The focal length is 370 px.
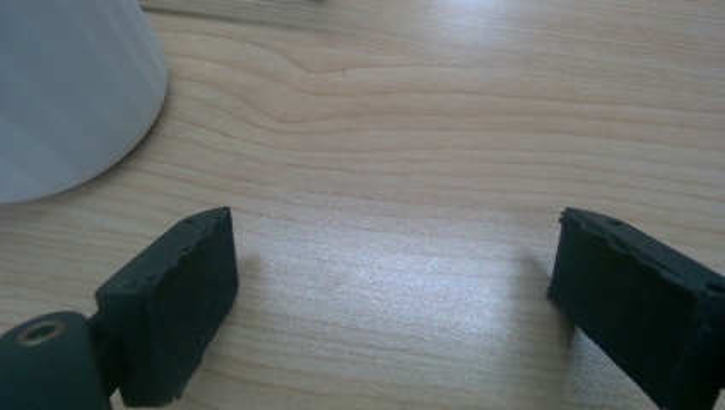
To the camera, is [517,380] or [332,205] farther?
[332,205]

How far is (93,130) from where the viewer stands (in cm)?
10.3

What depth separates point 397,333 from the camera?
0.096 m

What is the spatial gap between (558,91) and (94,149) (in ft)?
0.507

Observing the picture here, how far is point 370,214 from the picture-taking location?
0.369ft

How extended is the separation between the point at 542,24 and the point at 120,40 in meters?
0.153

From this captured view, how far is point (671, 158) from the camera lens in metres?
0.122

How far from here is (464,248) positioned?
0.352ft

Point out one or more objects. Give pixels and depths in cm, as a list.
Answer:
- mug [67,94]: 9.2 cm

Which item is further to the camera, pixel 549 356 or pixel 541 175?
pixel 541 175

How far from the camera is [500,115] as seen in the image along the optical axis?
13.0 centimetres

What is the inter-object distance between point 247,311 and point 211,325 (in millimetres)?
23

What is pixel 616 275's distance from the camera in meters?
0.068

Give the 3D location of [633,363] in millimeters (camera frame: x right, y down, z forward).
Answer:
(49, 29, 67)

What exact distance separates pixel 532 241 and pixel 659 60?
0.100 m

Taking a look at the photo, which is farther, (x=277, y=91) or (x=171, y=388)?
(x=277, y=91)

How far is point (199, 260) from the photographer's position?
71mm

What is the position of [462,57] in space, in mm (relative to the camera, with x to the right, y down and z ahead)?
(39, -57, 144)
